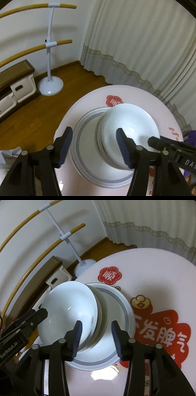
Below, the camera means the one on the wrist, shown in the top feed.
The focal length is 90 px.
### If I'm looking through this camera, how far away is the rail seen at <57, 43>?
30 inches

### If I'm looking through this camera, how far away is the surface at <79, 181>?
6 inches

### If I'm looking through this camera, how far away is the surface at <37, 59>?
38 inches

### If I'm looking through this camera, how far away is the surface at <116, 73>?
51 inches

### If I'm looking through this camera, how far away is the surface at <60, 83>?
49 inches

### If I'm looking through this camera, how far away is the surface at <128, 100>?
15 inches

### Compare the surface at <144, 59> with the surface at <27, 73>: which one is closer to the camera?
the surface at <27, 73>

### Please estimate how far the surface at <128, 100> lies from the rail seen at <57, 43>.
34 inches

